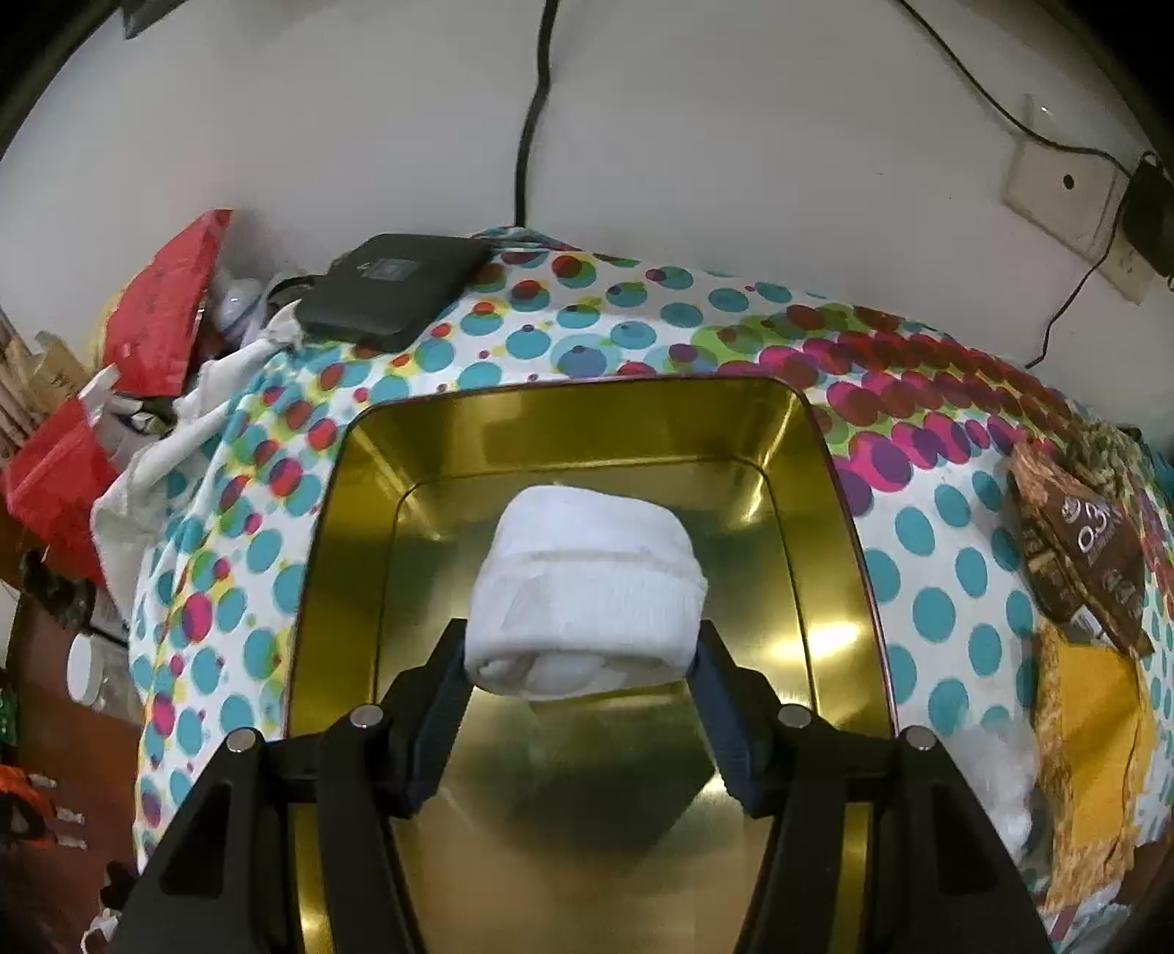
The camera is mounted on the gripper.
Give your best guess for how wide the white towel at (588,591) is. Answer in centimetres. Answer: About 5.4 centimetres.
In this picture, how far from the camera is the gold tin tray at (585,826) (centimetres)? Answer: About 11.8 centimetres.
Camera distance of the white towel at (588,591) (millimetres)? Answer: About 99 millimetres.
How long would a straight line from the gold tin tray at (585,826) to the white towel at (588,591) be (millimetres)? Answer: About 86 millimetres.
